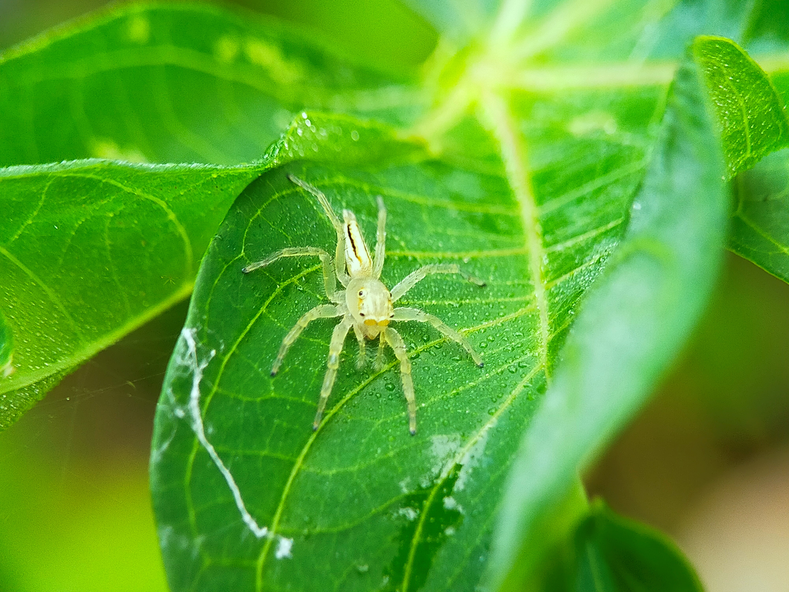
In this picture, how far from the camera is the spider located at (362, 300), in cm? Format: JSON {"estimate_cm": 6.8}
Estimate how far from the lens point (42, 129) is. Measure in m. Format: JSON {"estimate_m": 0.074}
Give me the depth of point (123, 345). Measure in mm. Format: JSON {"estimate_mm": 65}
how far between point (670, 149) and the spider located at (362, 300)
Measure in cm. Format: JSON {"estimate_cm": 2.8}
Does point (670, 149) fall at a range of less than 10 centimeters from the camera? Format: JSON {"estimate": true}
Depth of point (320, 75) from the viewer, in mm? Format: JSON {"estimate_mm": 89}
